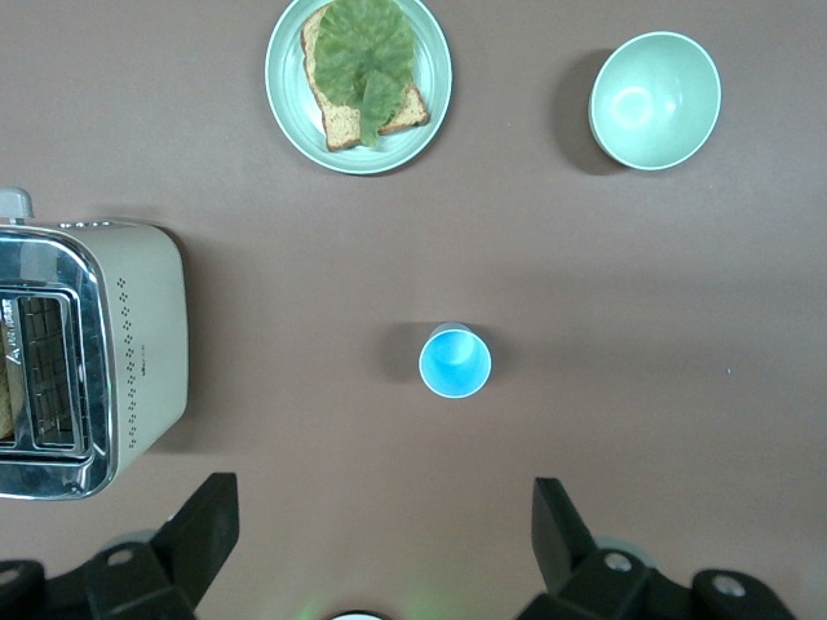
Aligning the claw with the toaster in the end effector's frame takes 27 centimetres left and 5 centimetres up.
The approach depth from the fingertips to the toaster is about 26 centimetres.
